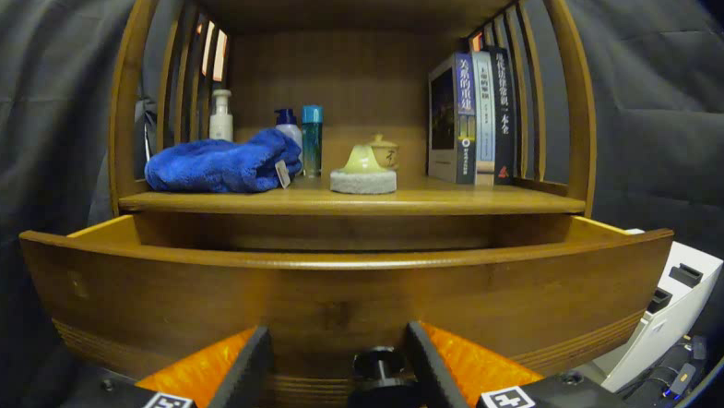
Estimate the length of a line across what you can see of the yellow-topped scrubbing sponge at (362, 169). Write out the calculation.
Real size ≈ 6.3 cm
Edges: (338, 169), (393, 169)
Size in pixels = 393 − 338 = 55 px
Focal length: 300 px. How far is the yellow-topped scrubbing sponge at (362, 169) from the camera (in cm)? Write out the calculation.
Distance = focal length × real size / size in pixels = 300 × 6.3 / 55 = 34.4 cm
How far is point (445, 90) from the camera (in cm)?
47.3
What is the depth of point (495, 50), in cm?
40.1
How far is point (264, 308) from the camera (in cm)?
14.1
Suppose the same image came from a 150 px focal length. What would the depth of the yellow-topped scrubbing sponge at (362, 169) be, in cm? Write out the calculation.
Distance = focal length × real size / size in pixels = 150 × 6.3 / 55 = 17.2 cm
